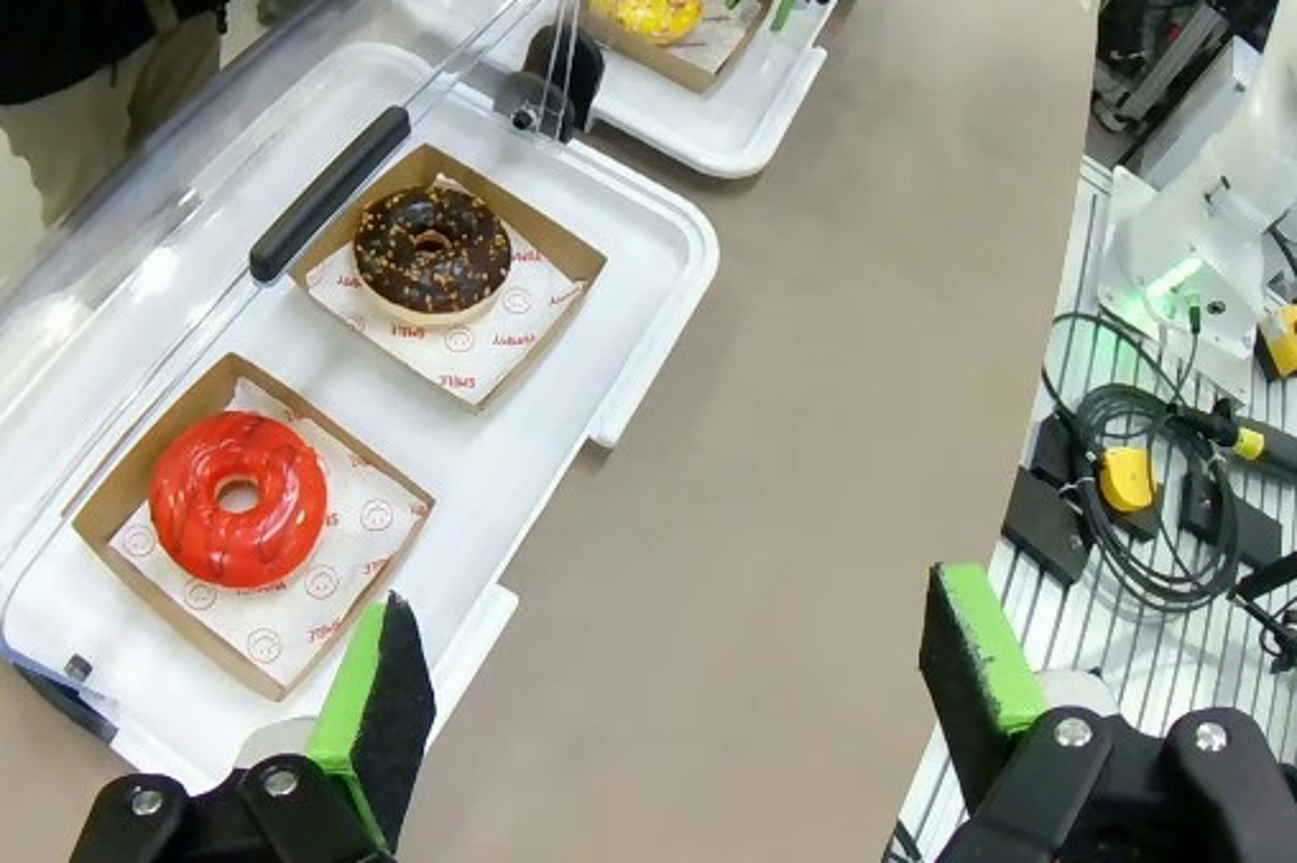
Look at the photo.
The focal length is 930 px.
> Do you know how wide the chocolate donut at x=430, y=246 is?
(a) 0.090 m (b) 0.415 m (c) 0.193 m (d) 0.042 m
a
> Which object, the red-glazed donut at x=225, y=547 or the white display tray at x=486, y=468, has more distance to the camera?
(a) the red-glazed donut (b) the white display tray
b
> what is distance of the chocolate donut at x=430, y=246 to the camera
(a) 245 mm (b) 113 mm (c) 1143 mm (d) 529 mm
d
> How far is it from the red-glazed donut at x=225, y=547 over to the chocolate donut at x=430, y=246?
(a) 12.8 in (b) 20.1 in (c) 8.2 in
c
